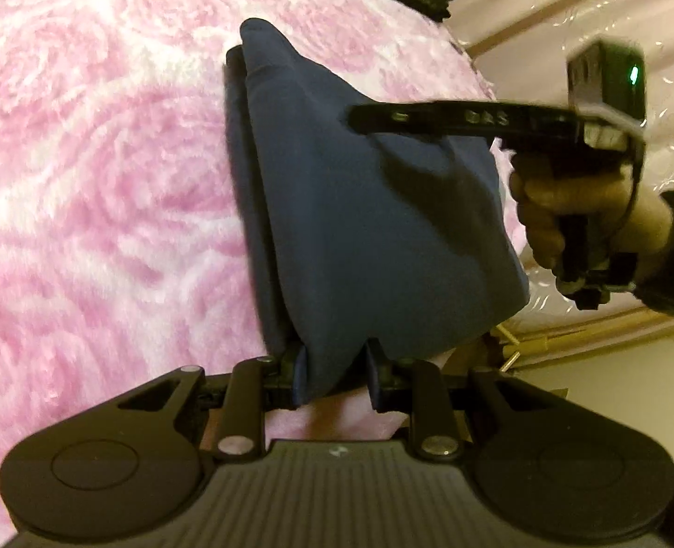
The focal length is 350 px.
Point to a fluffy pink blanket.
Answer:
(88, 174)

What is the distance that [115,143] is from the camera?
13.9 cm

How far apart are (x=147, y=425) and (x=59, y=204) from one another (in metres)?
0.116

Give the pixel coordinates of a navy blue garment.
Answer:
(368, 207)

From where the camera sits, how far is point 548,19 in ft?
2.946

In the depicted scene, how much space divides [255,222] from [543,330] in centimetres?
161.1

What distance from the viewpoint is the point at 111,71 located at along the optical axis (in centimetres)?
14.1

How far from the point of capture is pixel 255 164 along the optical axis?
188 millimetres

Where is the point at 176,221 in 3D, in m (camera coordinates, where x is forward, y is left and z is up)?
(0.154, 0.077, 0.025)

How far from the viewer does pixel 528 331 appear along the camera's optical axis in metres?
1.456

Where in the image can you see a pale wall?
(632, 384)

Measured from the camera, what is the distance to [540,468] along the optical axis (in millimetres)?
50

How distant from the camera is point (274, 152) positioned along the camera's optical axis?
0.556 ft

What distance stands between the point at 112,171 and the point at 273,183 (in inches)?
3.23

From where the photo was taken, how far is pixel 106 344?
4.70 inches

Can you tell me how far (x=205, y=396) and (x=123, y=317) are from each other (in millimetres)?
67

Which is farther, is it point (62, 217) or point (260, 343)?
point (260, 343)

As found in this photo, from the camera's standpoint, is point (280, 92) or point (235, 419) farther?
point (280, 92)

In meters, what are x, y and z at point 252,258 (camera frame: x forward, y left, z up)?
(0.177, 0.044, 0.008)

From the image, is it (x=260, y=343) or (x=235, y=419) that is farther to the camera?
(x=260, y=343)
